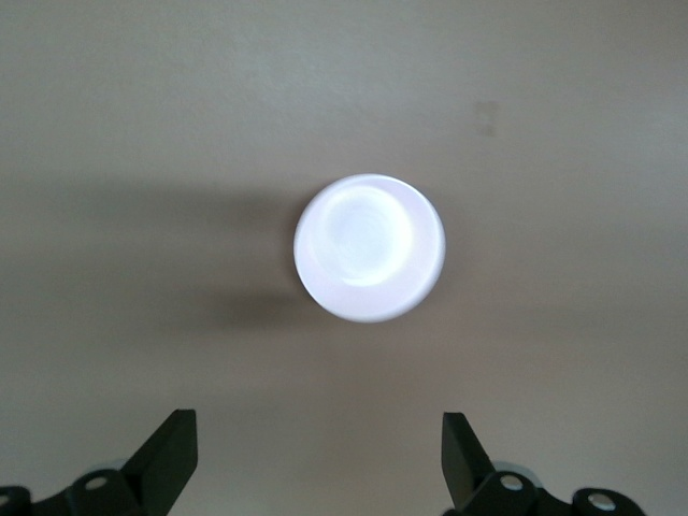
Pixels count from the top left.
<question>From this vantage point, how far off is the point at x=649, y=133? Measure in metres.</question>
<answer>That's 0.38m.</answer>
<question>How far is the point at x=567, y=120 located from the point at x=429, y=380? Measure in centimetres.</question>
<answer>Roughly 28cm in a straight line.</answer>
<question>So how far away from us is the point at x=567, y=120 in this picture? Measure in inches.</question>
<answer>The point at x=567, y=120 sits about 14in away.</answer>
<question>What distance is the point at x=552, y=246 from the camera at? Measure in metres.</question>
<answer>0.40m.</answer>
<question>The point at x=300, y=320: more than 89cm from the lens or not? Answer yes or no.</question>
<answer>No</answer>
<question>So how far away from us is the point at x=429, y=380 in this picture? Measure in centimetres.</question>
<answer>Its depth is about 43cm.</answer>
